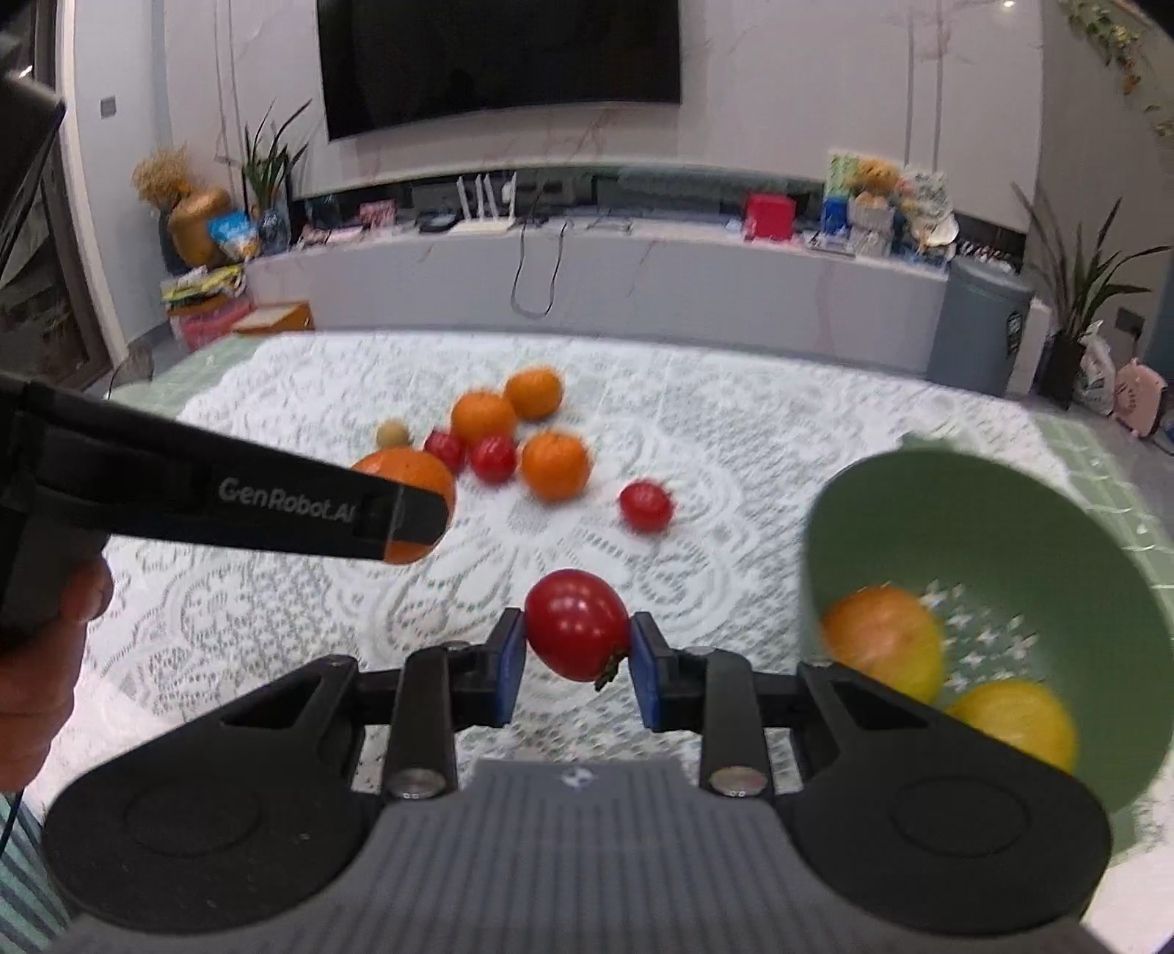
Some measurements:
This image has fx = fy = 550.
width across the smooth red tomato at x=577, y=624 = 28 mm
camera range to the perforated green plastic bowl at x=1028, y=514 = 220 mm
